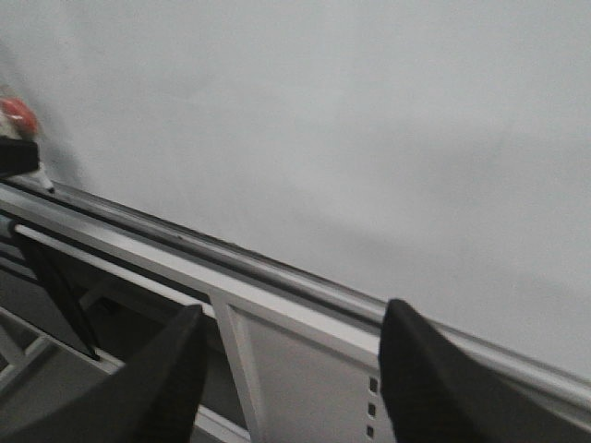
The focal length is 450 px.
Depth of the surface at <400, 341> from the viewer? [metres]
0.097 metres.
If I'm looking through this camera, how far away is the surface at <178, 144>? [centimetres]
28.9 centimetres.
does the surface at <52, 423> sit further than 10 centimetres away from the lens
No.
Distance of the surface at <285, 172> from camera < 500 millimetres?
Yes.
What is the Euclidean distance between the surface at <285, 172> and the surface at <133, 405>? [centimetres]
19.7 centimetres.
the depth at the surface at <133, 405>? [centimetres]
7.0 centimetres.
